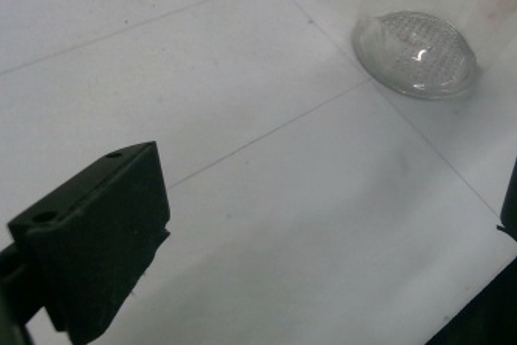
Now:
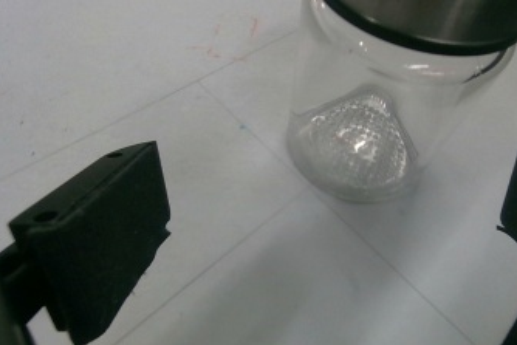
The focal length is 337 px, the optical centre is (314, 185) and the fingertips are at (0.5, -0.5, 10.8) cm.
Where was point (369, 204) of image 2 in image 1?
[426, 101]
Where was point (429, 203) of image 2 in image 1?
[484, 108]
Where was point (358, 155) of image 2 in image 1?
[419, 59]
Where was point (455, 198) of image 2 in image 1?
[511, 108]
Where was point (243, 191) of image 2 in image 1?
[308, 74]
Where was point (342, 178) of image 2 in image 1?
[402, 76]
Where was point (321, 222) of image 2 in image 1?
[377, 109]
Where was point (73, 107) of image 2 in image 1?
out of view
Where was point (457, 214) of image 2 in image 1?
[511, 121]
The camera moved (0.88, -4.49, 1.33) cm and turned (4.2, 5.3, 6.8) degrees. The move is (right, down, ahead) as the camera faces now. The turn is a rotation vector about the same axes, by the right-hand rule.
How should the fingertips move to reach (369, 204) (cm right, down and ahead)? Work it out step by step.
Same point in image 1: (426, 101)
Lens distortion: small
With the camera's turn undone = (426, 101) rotated by (-4.2, -5.3, -6.8) degrees = (382, 118)
Shift in y = 118 - 204 = -86 px
Pixels from centre = 118 - 185 = -67 px
Depth = (focal length * move down - pixels from centre * move ahead) / shift = (337 * (-4.49) - (-67) * 1.33) / (-86) = (-1513.13 - (-89.11)) / (-86) = -1424.02 / (-86) = 16.6 cm
Right of the camera = (x - centre x) * depth / focal length = (369 - 314) * 16.6 / 337 = 2.7 cm
Down from the camera = (y - centre y) * depth / focal length = (204 - 185) * 16.6 / 337 = 0.9 cm
From the fingertips = (right, down, depth) - fingertips = (2.7, 0.9, 16.6) - (0.5, -0.5, 10.8) = (2.2, 1.4, 5.8) cm
Would closing now pinch that exact spot? no
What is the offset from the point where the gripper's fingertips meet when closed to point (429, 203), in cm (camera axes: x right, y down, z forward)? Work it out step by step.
Same point in image 1: (484, 108)
Lens distortion: small
With the camera's turn undone = (484, 108) rotated by (-4.2, -5.3, -6.8) degrees = (436, 119)
Shift in y = 119 - 203 = -84 px
Pixels from centre = 119 - 185 = -66 px
Depth = (focal length * move down - pixels from centre * move ahead) / shift = (337 * (-4.49) - (-66) * 1.33) / (-84) = (-1513.13 - (-87.78)) / (-84) = -1425.35 / (-84) = 17.0 cm
Right of the camera = (x - centre x) * depth / focal length = (429 - 314) * 17.0 / 337 = 5.8 cm
Down from the camera = (y - centre y) * depth / focal length = (203 - 185) * 17.0 / 337 = 0.9 cm
From the fingertips = (right, down, depth) - fingertips = (5.8, 0.9, 17.0) - (0.5, -0.5, 10.8) = (5.3, 1.4, 6.2) cm
Would closing now pinch that exact spot? no
